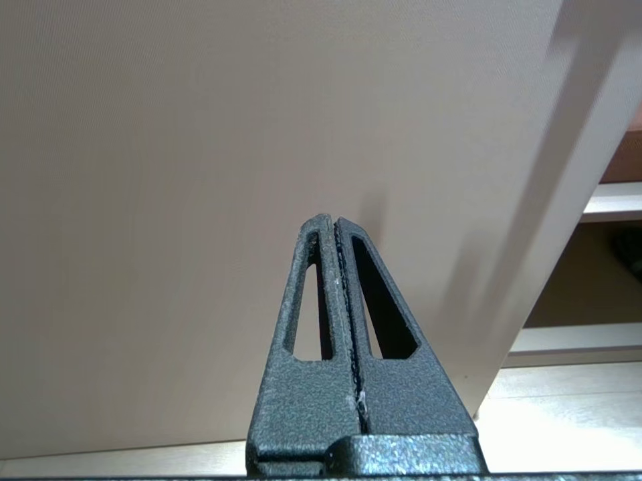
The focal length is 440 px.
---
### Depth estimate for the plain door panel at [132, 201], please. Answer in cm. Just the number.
40.3

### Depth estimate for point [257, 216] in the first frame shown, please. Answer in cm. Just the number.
42.8

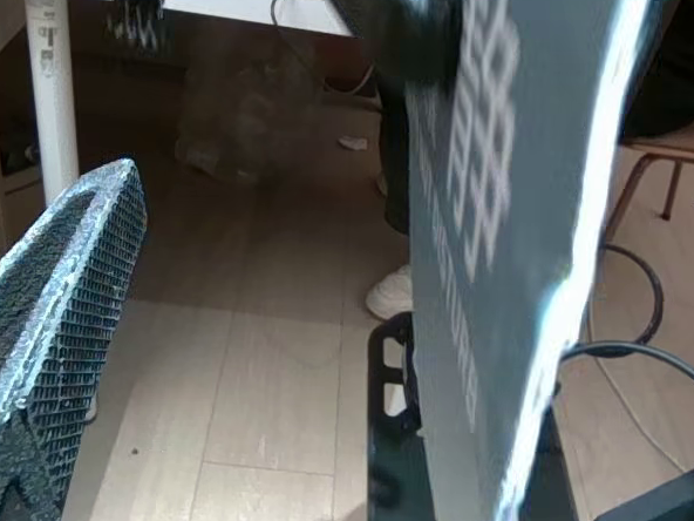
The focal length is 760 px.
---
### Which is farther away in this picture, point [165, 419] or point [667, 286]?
point [667, 286]

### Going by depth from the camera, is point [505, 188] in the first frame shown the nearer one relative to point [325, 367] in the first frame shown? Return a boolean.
false

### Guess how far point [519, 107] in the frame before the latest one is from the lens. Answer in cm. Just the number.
37.2

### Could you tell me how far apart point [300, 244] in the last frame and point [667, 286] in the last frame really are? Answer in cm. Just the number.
76.9

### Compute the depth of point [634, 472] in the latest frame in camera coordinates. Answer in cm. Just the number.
121.6

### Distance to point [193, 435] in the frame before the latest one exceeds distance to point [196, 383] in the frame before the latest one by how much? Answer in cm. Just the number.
12.8

